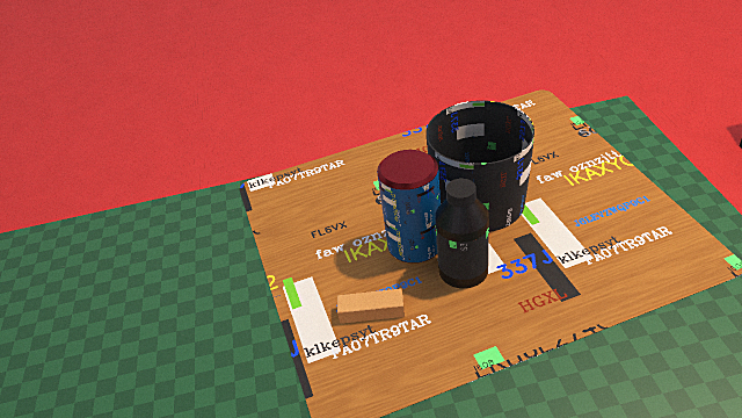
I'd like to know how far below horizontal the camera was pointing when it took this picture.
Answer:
Around 42°.
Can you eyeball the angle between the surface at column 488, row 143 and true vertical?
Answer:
Around 3°.
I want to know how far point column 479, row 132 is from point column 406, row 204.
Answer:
Around 19 cm.
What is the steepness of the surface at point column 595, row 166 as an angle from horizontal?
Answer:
Around 0°.
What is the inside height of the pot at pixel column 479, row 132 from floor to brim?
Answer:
Around 10 cm.
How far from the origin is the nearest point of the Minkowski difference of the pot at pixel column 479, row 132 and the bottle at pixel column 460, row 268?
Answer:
Around 3 cm.
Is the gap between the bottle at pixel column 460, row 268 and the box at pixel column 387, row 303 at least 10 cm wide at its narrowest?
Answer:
No.
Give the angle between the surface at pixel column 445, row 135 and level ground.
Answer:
Around 87°.
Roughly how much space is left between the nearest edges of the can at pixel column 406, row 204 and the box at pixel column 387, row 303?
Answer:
Around 5 cm.
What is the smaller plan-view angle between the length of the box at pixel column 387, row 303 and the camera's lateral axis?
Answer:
Around 2°.
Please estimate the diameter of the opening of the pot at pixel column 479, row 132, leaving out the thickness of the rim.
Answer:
Around 12 cm.
